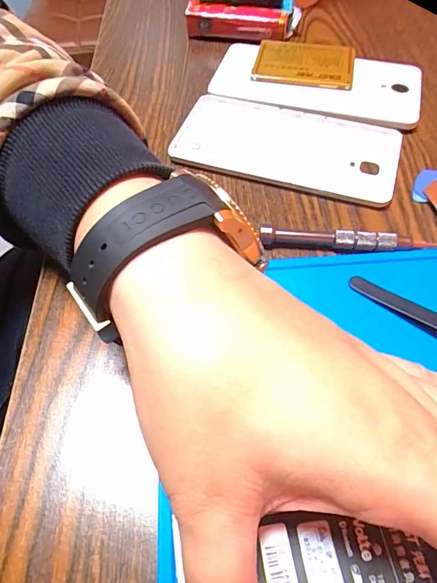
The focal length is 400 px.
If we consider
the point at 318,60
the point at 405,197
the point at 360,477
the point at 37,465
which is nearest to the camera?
the point at 360,477

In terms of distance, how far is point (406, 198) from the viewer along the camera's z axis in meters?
0.247

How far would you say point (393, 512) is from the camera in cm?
10.6

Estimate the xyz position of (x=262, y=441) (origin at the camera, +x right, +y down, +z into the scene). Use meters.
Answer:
(0.012, 0.042, 0.109)

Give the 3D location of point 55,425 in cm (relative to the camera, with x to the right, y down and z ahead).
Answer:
(-7.3, 6.0, 17.4)

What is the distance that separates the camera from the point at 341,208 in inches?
9.65

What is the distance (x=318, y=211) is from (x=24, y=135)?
0.530 feet

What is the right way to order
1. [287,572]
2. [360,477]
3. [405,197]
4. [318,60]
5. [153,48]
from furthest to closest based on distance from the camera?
[153,48], [318,60], [405,197], [287,572], [360,477]

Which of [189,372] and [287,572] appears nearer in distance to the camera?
[189,372]

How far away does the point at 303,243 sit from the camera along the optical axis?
225 millimetres

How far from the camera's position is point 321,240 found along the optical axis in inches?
8.81

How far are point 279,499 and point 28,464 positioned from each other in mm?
109

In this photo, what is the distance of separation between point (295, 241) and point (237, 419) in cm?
13.7

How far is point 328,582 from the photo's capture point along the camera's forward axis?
0.139 metres

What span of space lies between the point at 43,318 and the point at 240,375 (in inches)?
5.32

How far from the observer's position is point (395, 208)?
242 millimetres

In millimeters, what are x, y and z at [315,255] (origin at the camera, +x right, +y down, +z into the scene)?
(54, -20, 224)

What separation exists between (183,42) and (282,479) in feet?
1.135

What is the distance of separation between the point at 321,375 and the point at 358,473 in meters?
0.027

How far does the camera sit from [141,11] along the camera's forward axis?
391 millimetres

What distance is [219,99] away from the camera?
0.968ft

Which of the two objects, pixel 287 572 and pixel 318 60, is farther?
pixel 318 60
